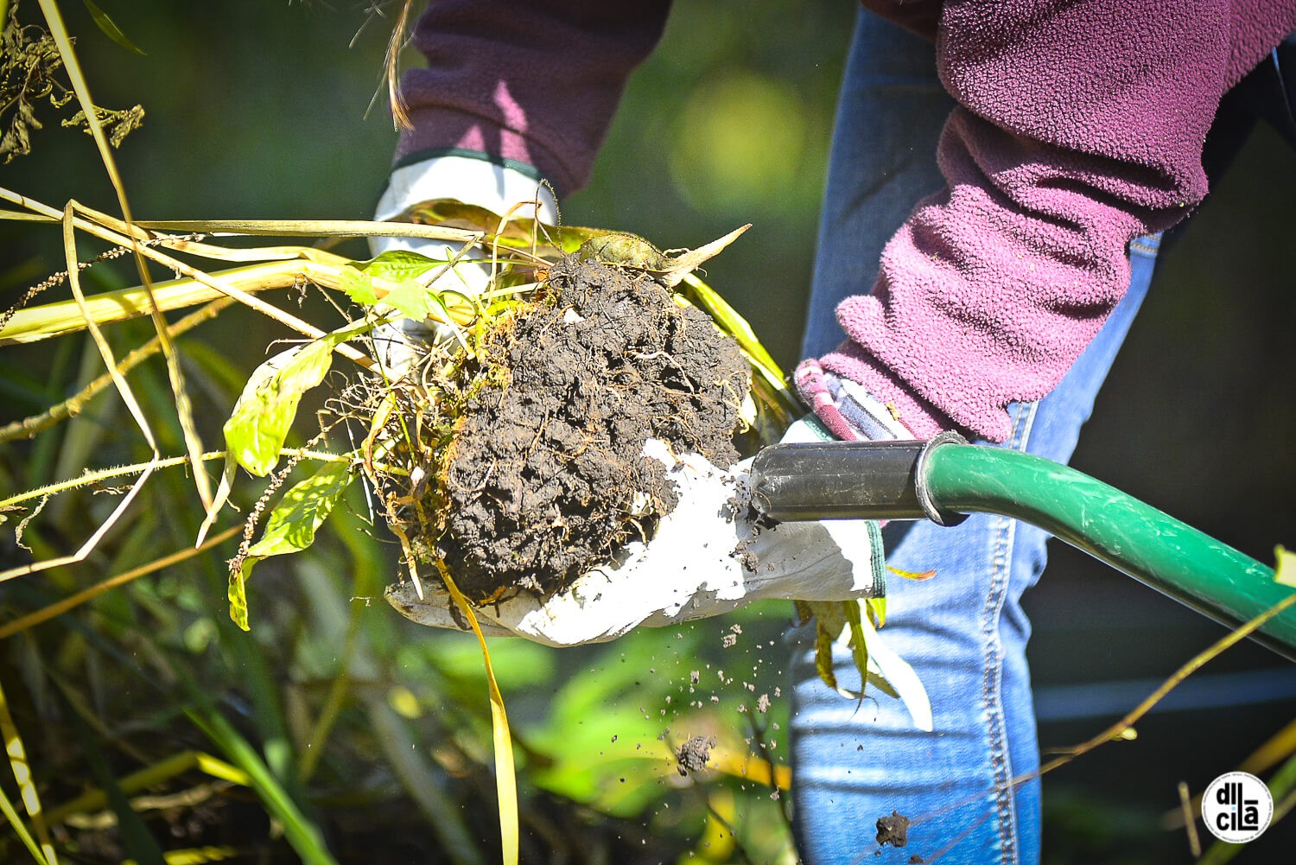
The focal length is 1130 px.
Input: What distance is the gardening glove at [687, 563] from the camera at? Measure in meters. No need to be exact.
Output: ~0.50 m
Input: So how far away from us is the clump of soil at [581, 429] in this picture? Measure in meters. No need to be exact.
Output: ~0.47 m
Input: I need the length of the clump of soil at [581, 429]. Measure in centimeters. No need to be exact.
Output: ~15 cm
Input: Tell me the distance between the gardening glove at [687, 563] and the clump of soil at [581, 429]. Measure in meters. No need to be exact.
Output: ~0.08 m
